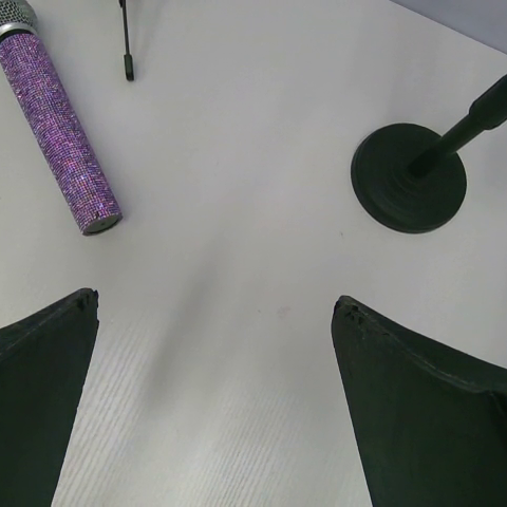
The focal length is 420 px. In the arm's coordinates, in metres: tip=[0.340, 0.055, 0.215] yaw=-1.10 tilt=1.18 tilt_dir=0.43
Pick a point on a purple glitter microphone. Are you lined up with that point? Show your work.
Purple glitter microphone: pixel (8, 21)
Where the gripper would land if lowered vertically: (193, 347)
Gap right in the image: about -0.167 m
Gap up in the image: about 0.265 m
Image right, in the arm's axes = (cos(yaw), sin(yaw)) = (cos(-1.10), sin(-1.10)) = (0.454, -0.891)
Image up, in the arm's axes = (-sin(yaw), cos(yaw)) = (0.891, 0.454)
Move = gap right * image right + gap up * image up = -0.167 * (0.454, -0.891) + 0.265 * (0.891, 0.454) = (0.160, 0.269) m
New position = tip + move = (0.340, 0.055) + (0.160, 0.269) = (0.500, 0.324) m
Distance to move = sqrt(0.160^2 + 0.269^2) = 0.313 m
Lined up (within 0.02 m)? 0.313 >= 0.02, so no
